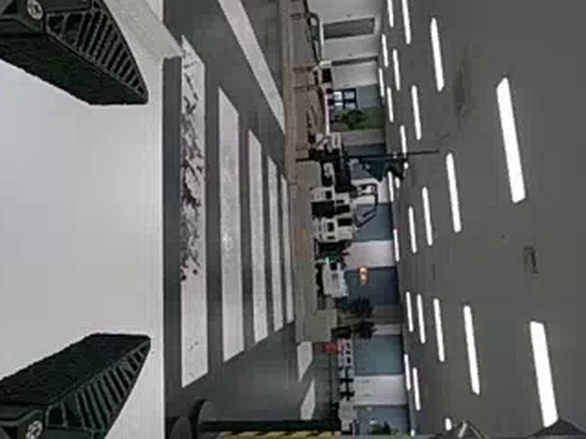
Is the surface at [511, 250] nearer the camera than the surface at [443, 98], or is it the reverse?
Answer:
surface at [511, 250]
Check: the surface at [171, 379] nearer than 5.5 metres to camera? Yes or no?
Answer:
Yes
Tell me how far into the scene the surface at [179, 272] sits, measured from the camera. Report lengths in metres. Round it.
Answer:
2.4
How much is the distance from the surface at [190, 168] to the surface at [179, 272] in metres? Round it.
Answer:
0.7
